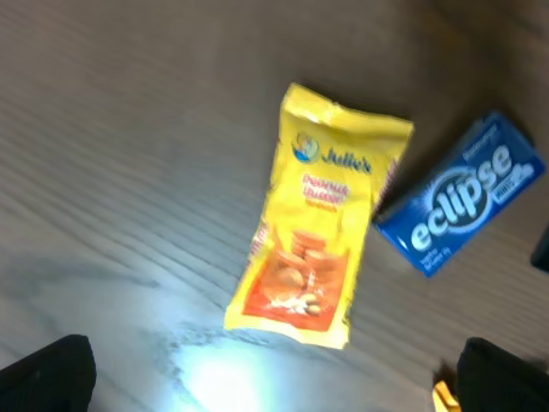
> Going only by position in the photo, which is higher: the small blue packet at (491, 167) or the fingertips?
the small blue packet at (491, 167)
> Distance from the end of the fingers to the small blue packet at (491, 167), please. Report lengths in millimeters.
148 millimeters
